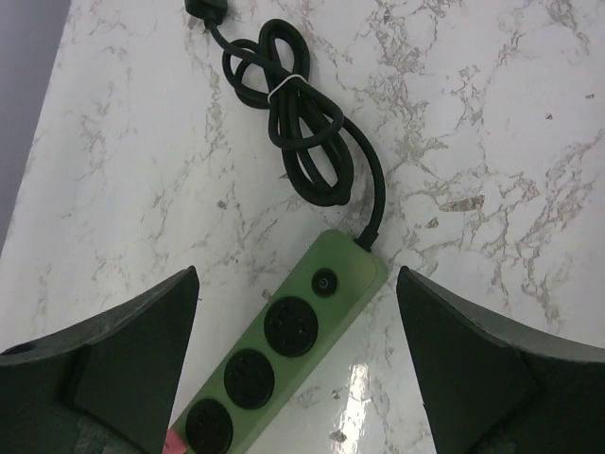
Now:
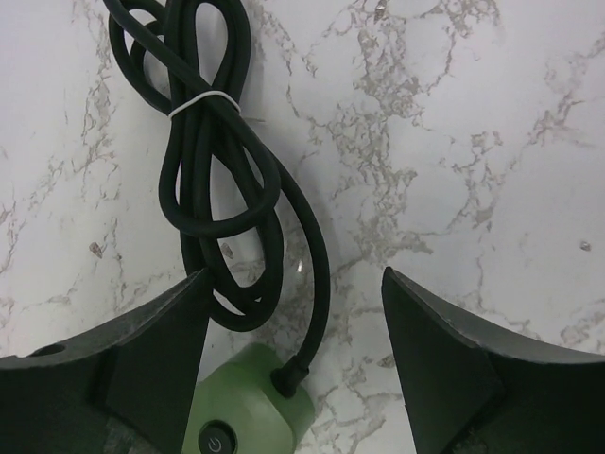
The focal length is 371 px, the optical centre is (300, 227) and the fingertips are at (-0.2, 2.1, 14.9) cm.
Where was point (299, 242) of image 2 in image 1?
[359, 163]
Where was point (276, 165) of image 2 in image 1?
[337, 107]
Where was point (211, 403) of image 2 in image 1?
[318, 258]
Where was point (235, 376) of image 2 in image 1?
[333, 239]
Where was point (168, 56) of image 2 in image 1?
[263, 61]
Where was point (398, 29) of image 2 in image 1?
[400, 24]
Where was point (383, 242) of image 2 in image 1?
[414, 148]
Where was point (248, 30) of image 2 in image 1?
[306, 47]
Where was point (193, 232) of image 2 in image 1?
[291, 147]
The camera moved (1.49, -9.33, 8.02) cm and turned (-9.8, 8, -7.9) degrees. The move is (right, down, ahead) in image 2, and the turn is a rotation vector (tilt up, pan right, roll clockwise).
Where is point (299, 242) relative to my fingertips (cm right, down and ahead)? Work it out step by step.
Same point in image 1: (359, 163)
Lens distortion: small
Corrected for the turn = (359, 163) rotated by (9.8, -8, 7.9) degrees = (321, 102)
Disparity in y = 102 - 242 = -140 px
Pixels from centre = 102 - 227 = -125 px
Depth = (focal length * move down - pixels from centre * move ahead) / disparity = (371 * (-9.33) - (-125) * 8.02) / (-140) = (-3461.43 - (-1002.5)) / (-140) = -2458.93 / (-140) = 17.6 cm
Right of the camera = (x - centre x) * depth / focal length = (299 - 300) * 17.6 / 371 = 0.0 cm
Down from the camera = (y - centre y) * depth / focal length = (242 - 227) * 17.6 / 371 = 0.7 cm
From the fingertips = (right, down, depth) - fingertips = (0.0, 0.7, 17.6) - (-0.2, 2.1, 14.9) = (0.2, -1.4, 2.7) cm
Between the fingers? no
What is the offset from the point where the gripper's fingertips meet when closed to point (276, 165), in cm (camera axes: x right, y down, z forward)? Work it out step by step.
Same point in image 1: (337, 107)
Lens distortion: small
Corrected for the turn = (337, 107) rotated by (9.8, -8, 7.9) degrees = (308, 37)
Disparity in y = 37 - 165 = -128 px
Pixels from centre = 37 - 227 = -190 px
Depth = (focal length * move down - pixels from centre * move ahead) / disparity = (371 * (-9.33) - (-190) * 8.02) / (-128) = (-3461.43 - (-1523.8)) / (-128) = -1937.63 / (-128) = 15.1 cm
Right of the camera = (x - centre x) * depth / focal length = (276 - 300) * 15.1 / 371 = -1.0 cm
Down from the camera = (y - centre y) * depth / focal length = (165 - 227) * 15.1 / 371 = -2.5 cm
From the fingertips = (right, down, depth) - fingertips = (-1.0, -2.5, 15.1) - (-0.2, 2.1, 14.9) = (-0.8, -4.6, 0.2) cm
Between the fingers? no
